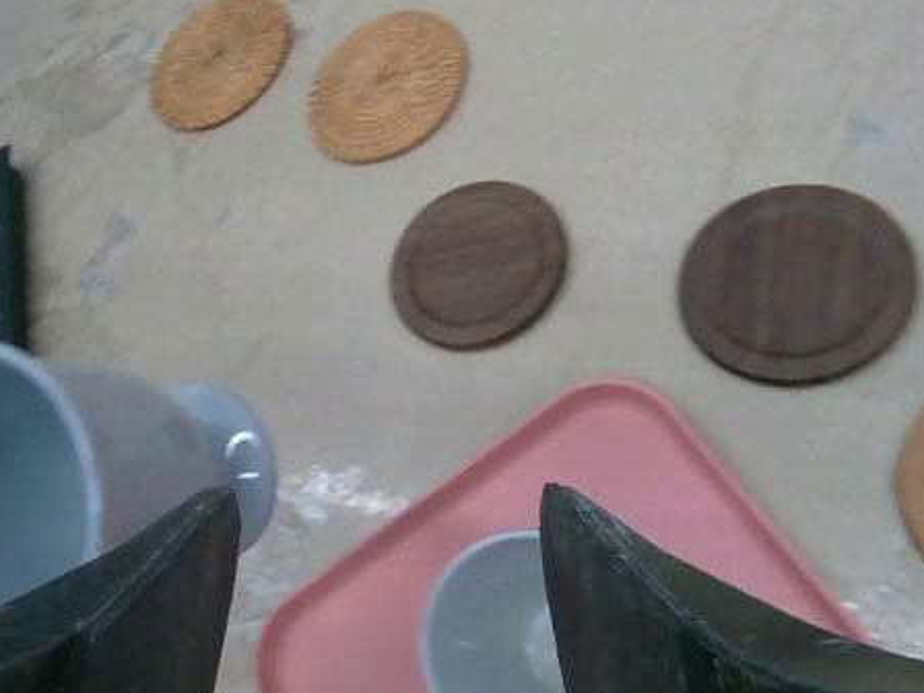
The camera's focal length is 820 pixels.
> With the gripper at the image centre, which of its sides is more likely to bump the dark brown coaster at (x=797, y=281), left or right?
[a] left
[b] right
b
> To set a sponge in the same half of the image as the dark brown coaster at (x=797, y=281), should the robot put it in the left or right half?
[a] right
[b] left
a
